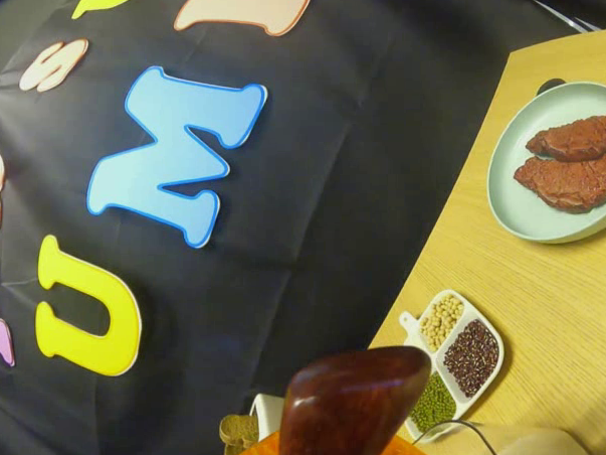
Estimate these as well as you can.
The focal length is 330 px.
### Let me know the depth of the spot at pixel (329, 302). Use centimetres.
57.0 centimetres

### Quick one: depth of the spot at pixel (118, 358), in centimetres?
57.8 centimetres

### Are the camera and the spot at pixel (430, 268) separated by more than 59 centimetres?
no

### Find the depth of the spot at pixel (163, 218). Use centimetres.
56.3 centimetres

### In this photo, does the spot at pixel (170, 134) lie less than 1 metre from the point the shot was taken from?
yes

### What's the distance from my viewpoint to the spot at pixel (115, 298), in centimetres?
57.0 centimetres

